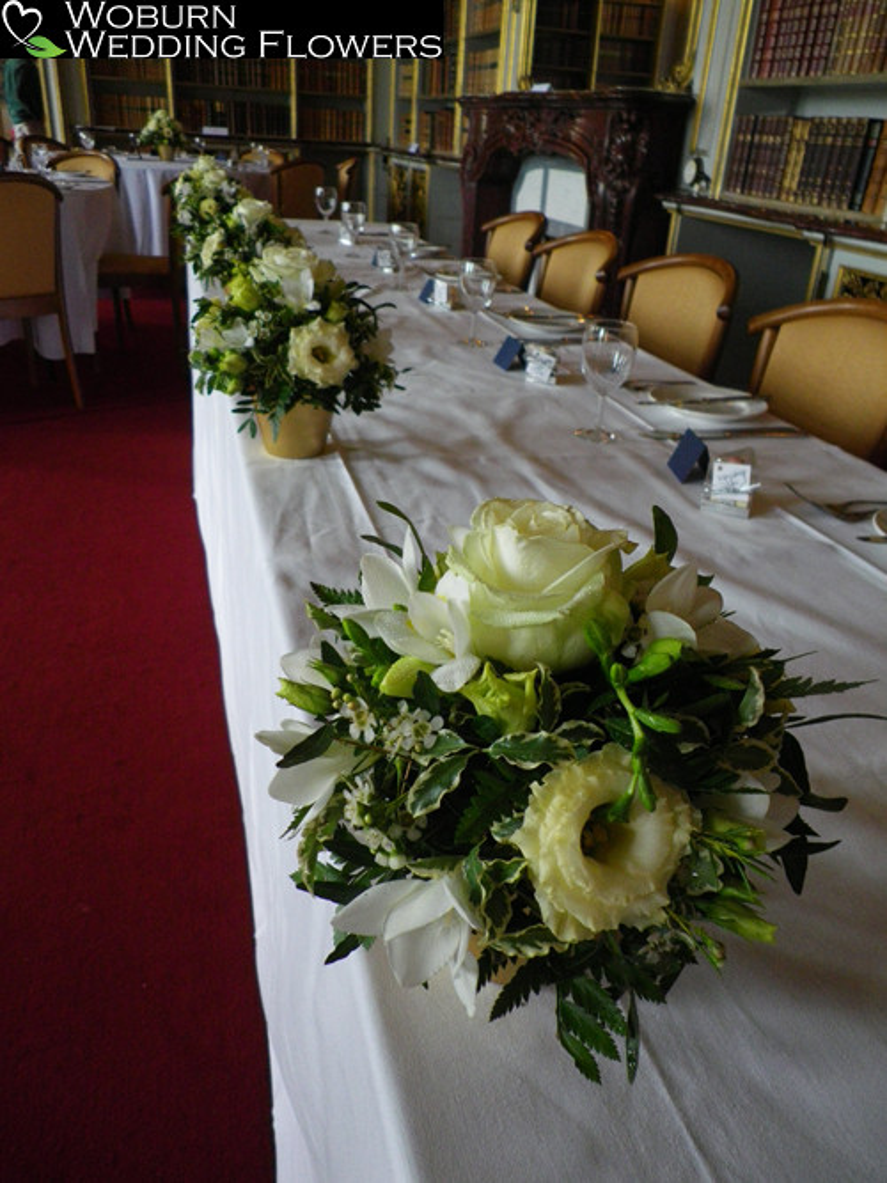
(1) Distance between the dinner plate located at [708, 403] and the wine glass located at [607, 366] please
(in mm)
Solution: 245mm or so.
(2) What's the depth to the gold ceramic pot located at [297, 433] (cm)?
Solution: Looks like 137.6cm.
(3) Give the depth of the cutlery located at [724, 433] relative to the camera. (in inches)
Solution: I'd estimate 61.2in.
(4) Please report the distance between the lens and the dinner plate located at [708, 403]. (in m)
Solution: Somewhere near 1.636m.
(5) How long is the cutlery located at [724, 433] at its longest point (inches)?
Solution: 8.2in end to end.
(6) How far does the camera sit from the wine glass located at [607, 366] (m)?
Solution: 1.454m.
